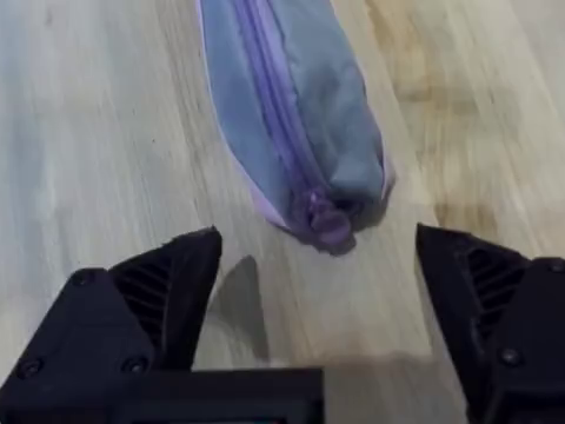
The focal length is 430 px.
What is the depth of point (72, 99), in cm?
28.7
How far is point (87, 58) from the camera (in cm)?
29.3
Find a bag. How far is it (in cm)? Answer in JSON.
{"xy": [301, 134], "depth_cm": 17.7}
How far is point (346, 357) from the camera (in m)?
0.240
